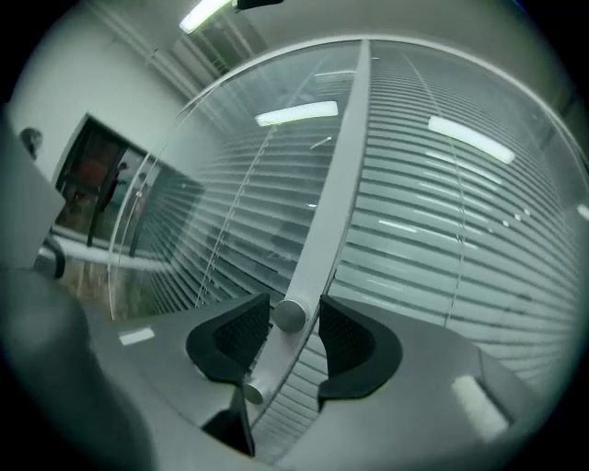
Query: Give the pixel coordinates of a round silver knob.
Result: 287,315
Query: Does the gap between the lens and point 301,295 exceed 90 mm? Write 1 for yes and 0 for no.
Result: 1
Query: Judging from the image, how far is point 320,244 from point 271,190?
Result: 124 mm
